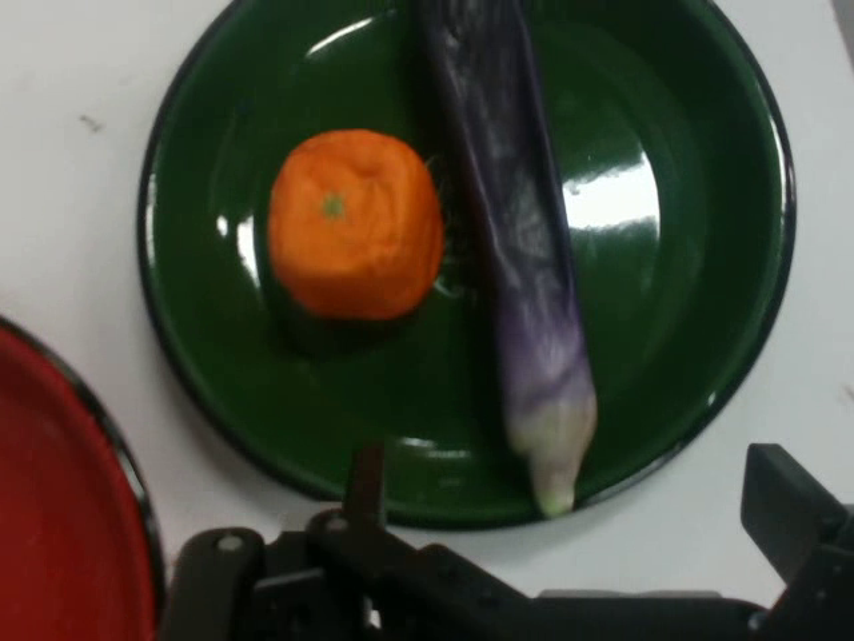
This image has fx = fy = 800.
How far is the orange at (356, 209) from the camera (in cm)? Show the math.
Actual size ≈ 6.5 cm
Edges: (356, 130), (356, 318)
Apparent size = 318 - 130 = 188 px
Distance = focal length × actual size / apparent size = 800 × 6.5 / 188 = 27.7 cm
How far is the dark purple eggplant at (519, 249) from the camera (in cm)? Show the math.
Actual size ≈ 2.9 cm
Edges: (486, 257), (569, 239)
Apparent size = √((569 - 486)² + (257 - 239)²) = 85 px
Distance = focal length × actual size / apparent size = 800 × 2.9 / 85 = 27.3 cm
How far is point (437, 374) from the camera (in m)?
0.295
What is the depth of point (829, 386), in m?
0.291
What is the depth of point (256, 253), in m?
0.307
